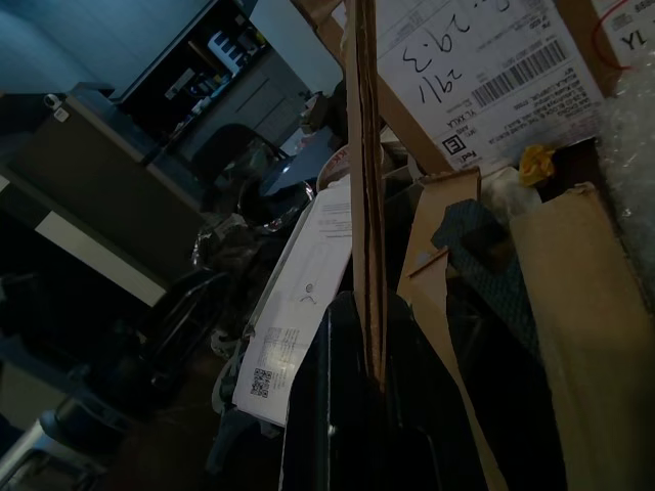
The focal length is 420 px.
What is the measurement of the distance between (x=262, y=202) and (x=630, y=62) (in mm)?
383

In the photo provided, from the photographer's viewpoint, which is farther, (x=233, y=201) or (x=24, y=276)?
(x=233, y=201)

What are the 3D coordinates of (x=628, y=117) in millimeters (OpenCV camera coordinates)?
(114, -47, 155)

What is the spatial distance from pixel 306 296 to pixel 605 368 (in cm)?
15.0

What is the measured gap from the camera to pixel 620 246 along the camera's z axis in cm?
15.3

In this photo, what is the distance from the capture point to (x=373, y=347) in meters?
0.075

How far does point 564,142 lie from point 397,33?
13.2 centimetres

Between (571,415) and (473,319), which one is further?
(473,319)

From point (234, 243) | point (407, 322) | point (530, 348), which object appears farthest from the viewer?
point (234, 243)

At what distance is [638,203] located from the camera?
14.9cm

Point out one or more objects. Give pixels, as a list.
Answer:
- cardboard strip (366, 153)

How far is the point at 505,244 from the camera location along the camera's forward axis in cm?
22.7

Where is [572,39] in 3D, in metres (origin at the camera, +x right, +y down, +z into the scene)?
(0.137, -0.112, 0.228)

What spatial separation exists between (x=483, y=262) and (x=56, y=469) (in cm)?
26.2

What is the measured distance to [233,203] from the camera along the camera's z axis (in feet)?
1.639

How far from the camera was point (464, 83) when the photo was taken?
26.4cm

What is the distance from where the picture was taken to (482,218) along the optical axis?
231mm

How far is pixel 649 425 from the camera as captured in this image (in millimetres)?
126
